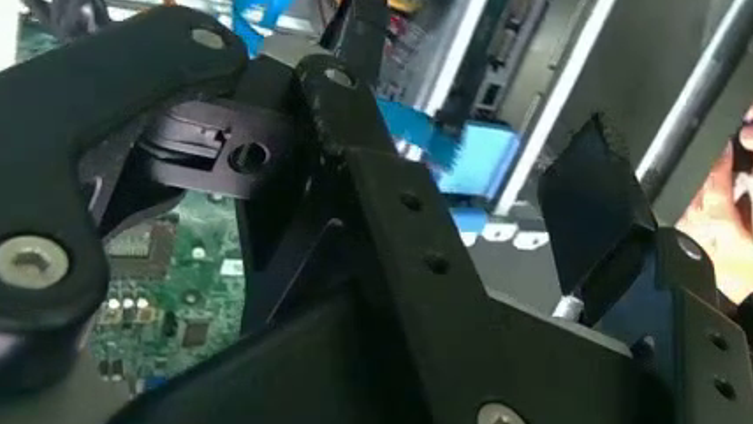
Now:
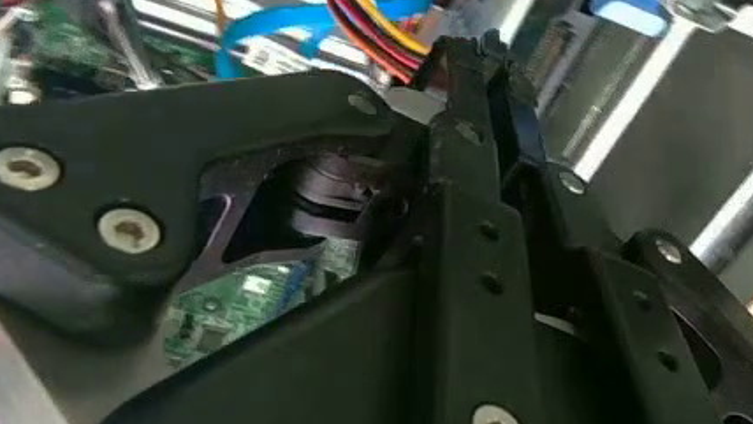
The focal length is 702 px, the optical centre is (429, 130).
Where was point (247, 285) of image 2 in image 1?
[223, 271]
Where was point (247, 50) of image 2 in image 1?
hidden
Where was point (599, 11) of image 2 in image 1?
out of view
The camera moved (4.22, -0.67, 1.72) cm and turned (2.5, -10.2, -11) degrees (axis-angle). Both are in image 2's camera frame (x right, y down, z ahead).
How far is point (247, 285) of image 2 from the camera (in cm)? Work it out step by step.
Same point in image 1: (223, 271)
Lens distortion: small
Corrected for the turn = (223, 271) rotated by (-2.5, 10.2, 11) degrees = (326, 268)
Parallax in x = 326 - 247 = 79 px
Pixels from centre = 326 - 429 = -103 px
Depth = (focal length * move right - pixels from centre * move ahead) / parallax = (702 * 4.22 - (-103) * 1.72) / 79 = (2962.44 - (-177.16)) / 79 = 3139.6 / 79 = 39.7 cm
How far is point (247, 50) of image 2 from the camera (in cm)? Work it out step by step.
Same point in image 1: hidden, so can't triangulate
Depth: about 26.9 cm
